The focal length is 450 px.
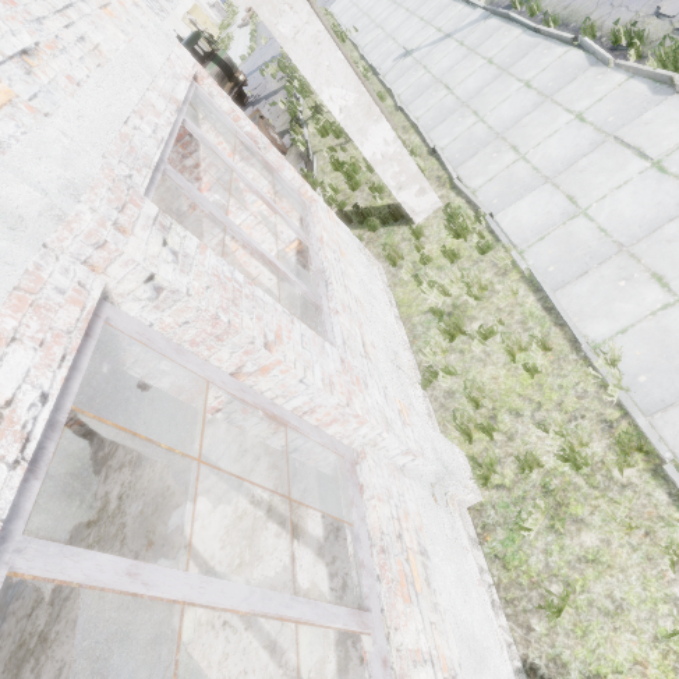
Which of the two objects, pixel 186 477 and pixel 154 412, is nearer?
pixel 186 477

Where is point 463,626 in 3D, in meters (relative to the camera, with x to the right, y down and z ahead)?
(0.95, 2.17, 3.26)

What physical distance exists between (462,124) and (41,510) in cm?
1134

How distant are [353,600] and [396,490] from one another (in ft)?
3.36

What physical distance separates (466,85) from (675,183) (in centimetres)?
624

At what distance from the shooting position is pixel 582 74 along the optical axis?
24.6ft

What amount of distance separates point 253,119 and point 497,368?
1281 centimetres

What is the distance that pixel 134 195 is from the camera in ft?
8.69

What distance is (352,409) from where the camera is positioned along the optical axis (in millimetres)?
3348

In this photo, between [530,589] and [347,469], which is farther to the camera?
[530,589]

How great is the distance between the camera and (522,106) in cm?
813

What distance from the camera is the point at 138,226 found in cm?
251

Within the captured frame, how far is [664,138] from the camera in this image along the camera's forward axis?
559 centimetres

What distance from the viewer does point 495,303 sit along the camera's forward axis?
19.8ft

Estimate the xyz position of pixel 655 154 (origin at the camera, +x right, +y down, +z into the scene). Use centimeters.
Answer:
(415, -242, 553)

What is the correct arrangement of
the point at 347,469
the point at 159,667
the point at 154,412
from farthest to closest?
the point at 154,412
the point at 159,667
the point at 347,469

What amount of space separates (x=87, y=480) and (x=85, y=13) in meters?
7.34

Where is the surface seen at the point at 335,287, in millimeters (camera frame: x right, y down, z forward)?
(-27, -603, 5309)

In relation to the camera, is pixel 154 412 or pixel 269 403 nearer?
pixel 269 403

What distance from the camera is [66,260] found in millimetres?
2253

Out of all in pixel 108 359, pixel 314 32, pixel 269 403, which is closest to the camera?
pixel 108 359

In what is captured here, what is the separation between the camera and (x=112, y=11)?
451 cm

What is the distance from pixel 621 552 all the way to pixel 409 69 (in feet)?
43.1
